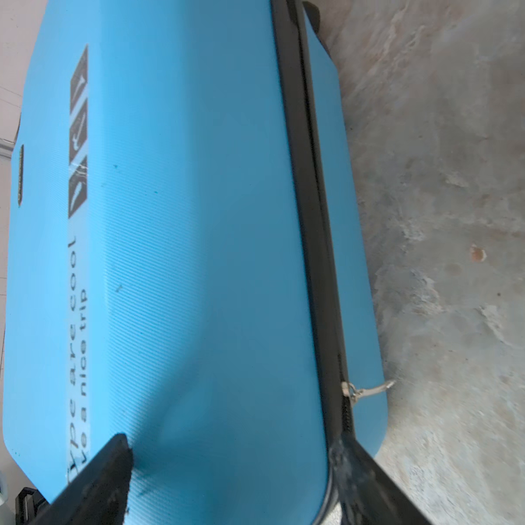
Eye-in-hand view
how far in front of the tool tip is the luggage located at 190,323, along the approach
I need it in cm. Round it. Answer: 2
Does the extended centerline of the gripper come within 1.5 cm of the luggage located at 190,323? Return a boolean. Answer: false
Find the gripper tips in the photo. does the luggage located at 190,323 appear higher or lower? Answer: higher
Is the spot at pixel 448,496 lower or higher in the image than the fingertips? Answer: lower
